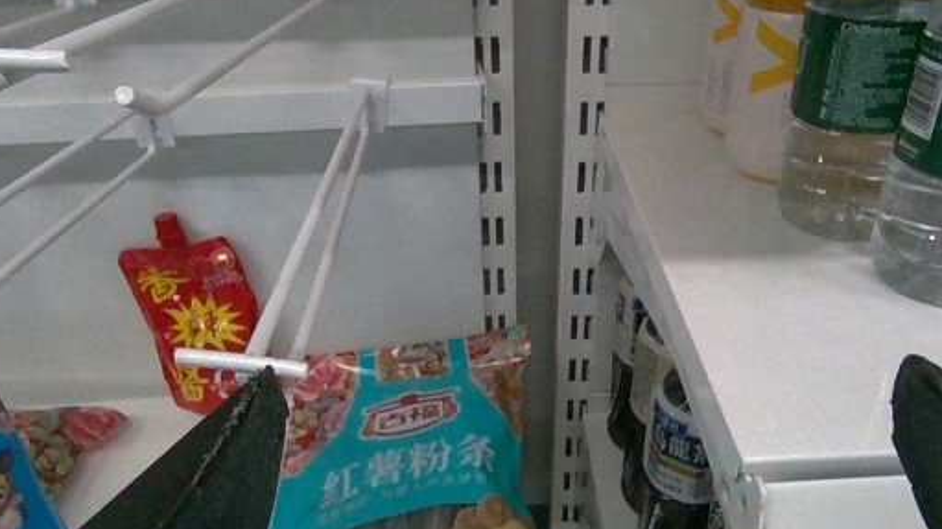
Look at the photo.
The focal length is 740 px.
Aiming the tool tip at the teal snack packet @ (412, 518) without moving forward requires 7.7 cm left and 32.3 cm down.
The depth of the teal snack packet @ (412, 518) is 47.3 cm.
